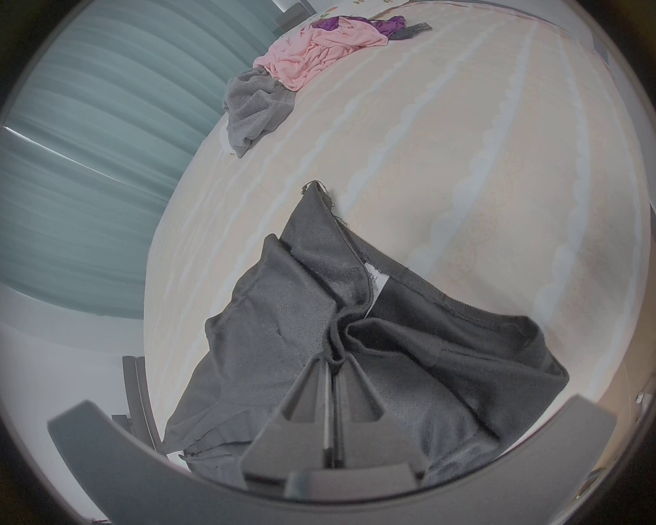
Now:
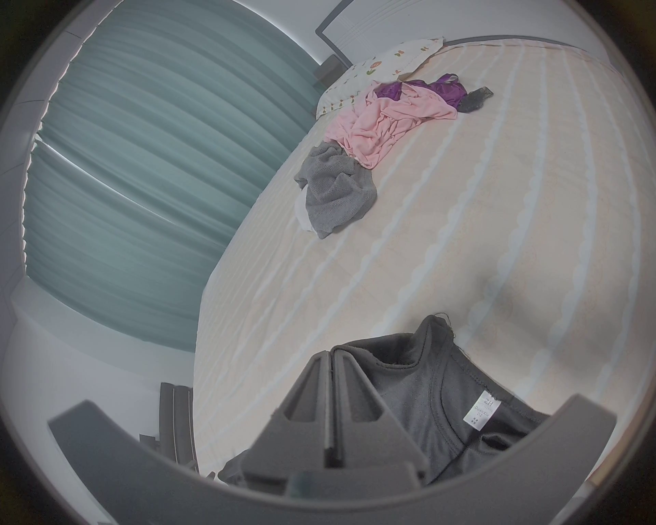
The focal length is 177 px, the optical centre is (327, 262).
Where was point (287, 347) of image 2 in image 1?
[199, 264]
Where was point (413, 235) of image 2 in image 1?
[311, 129]
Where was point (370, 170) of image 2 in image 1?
[294, 92]
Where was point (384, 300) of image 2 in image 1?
[274, 190]
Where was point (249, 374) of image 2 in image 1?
[174, 305]
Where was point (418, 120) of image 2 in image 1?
[350, 48]
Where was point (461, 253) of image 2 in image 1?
[350, 132]
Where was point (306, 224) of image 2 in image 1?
[227, 145]
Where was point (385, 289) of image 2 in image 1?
[277, 180]
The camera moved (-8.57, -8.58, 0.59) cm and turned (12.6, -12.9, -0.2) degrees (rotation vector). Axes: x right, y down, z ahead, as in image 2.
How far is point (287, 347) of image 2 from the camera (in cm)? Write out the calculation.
Match in image 1: (199, 264)
Lens distortion: too large to triangulate
Estimated depth ≈ 29.3 cm
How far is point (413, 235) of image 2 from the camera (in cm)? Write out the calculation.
Match in image 1: (311, 129)
Lens distortion: too large to triangulate
Estimated depth ≈ 21.6 cm
